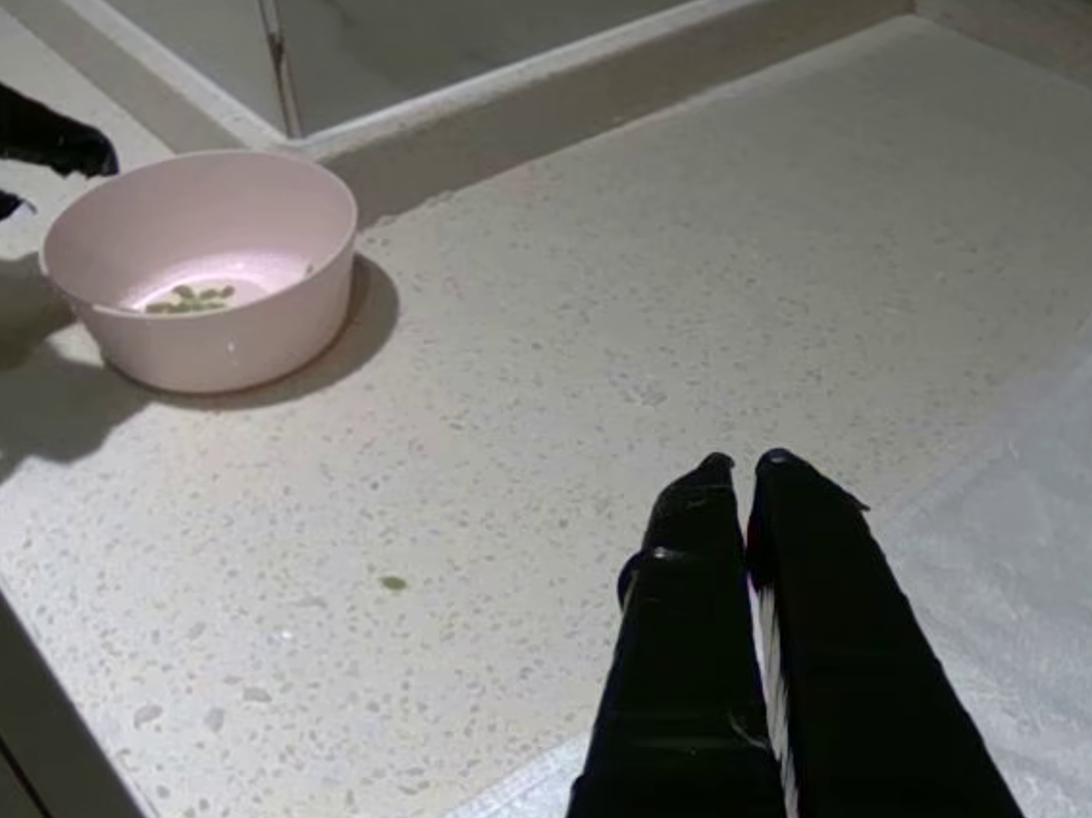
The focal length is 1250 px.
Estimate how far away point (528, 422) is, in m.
0.469
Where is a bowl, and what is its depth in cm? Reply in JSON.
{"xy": [197, 260], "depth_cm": 54.1}
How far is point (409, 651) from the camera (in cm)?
39.3
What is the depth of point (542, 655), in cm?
39.1
